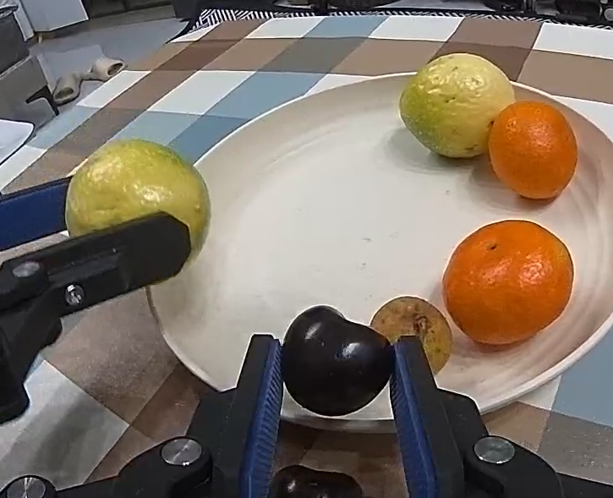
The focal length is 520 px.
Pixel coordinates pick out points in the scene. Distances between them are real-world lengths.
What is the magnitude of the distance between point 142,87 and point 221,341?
31.5 centimetres

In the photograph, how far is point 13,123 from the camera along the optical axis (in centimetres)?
73.8

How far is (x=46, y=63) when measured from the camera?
8.188ft

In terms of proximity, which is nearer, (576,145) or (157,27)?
(576,145)

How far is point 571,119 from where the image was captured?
0.20 meters

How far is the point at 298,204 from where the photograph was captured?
0.789ft

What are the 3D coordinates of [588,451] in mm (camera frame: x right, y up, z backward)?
(82, -61, -129)

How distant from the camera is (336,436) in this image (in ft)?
0.51

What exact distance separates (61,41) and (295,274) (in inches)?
128.49

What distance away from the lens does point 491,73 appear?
20.7 centimetres

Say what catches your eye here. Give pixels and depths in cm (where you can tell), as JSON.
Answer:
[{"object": "plate", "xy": [353, 193], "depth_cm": 23.7}, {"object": "dark plum", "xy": [336, 360], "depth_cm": 11.4}, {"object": "brown fruit", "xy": [412, 330]}]

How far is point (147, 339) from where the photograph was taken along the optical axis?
205 mm

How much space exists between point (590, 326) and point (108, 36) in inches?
112.37

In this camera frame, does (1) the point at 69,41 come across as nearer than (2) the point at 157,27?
No

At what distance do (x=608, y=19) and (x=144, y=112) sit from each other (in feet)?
5.12

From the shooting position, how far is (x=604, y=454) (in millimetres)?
126

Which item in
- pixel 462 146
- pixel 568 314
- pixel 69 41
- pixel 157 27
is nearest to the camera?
pixel 568 314

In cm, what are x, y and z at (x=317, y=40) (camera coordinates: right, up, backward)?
(0.8, 17.0, -40.0)
